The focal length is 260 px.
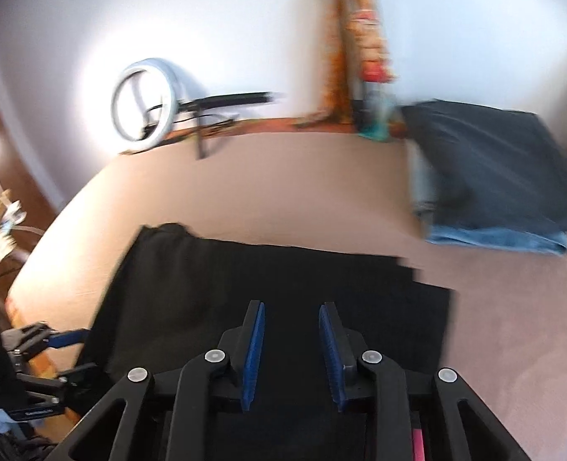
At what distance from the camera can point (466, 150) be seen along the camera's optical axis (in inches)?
9.20

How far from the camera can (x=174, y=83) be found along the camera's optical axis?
0.512 meters

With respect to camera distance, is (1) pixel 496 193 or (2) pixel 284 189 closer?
(1) pixel 496 193

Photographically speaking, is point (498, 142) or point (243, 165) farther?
point (243, 165)

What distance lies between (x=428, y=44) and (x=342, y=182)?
332 mm

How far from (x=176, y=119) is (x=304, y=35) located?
1.243ft

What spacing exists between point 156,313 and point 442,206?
31.1cm

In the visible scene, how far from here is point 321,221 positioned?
0.295m

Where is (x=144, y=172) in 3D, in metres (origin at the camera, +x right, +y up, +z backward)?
(-0.304, 0.129, -0.493)

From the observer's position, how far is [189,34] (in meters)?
0.427

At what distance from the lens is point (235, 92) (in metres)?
0.525

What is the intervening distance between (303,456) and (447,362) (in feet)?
0.451

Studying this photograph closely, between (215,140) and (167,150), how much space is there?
128 millimetres

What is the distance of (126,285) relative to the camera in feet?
0.869

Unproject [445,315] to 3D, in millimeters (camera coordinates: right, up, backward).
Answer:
(138, -71, -178)

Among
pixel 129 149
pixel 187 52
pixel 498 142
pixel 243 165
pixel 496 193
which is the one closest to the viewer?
pixel 496 193

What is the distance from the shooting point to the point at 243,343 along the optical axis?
81 millimetres

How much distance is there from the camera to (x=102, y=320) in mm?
234

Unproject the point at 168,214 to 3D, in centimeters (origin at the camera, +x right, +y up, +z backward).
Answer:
(-17.4, 2.5, -36.0)

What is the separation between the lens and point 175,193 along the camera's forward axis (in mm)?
398

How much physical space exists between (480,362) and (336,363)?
0.613 ft

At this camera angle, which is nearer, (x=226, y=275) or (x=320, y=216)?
(x=226, y=275)

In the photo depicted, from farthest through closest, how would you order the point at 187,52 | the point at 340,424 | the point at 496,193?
the point at 187,52 > the point at 496,193 > the point at 340,424
